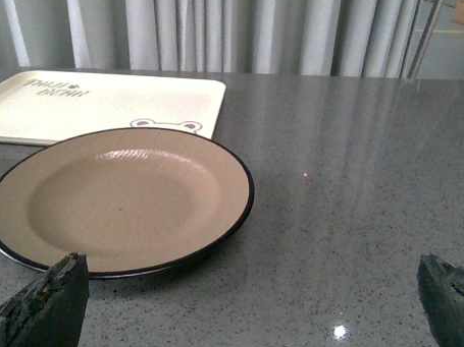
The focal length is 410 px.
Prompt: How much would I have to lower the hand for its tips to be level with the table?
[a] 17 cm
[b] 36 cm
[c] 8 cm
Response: [a] 17 cm

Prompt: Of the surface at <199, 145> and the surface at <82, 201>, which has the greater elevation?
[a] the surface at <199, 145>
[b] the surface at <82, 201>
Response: [a] the surface at <199, 145>

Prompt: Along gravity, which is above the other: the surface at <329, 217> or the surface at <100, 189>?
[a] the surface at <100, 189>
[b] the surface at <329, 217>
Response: [a] the surface at <100, 189>

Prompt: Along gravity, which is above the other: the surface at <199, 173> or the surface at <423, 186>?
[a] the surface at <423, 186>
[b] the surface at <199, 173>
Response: [b] the surface at <199, 173>

